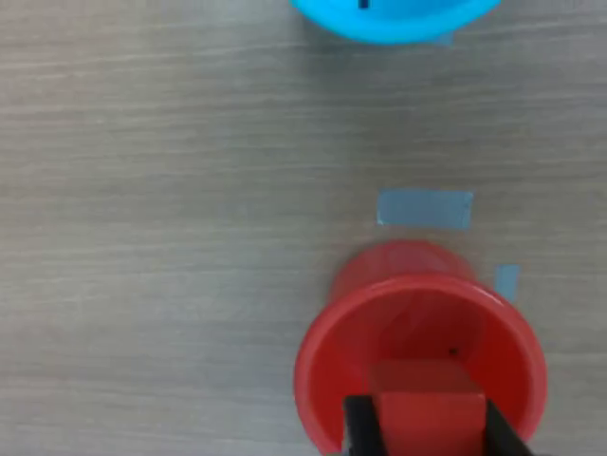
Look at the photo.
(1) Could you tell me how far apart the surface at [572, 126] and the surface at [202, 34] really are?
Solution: 171 millimetres
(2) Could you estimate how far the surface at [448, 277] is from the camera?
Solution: 211 millimetres
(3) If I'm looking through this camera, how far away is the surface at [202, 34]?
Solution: 265 millimetres
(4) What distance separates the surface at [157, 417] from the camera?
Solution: 325 millimetres
